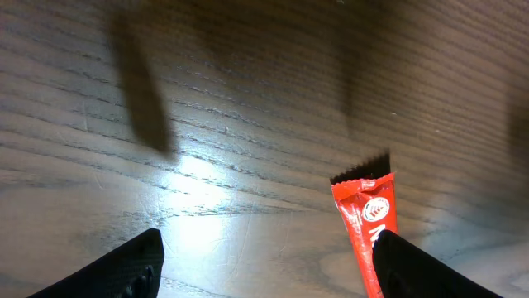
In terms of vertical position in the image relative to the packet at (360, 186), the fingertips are further down.
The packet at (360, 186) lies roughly 68 millimetres from the fingertips.
